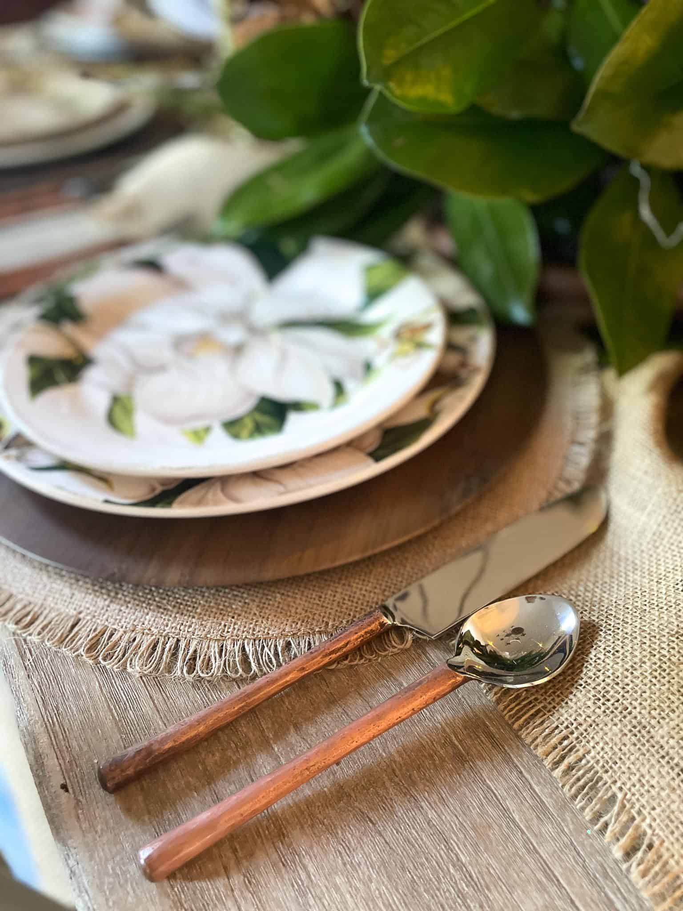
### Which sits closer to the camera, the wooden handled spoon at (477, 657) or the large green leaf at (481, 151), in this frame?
the wooden handled spoon

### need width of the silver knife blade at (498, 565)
~2.2 cm

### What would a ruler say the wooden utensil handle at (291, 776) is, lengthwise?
~12.5 cm

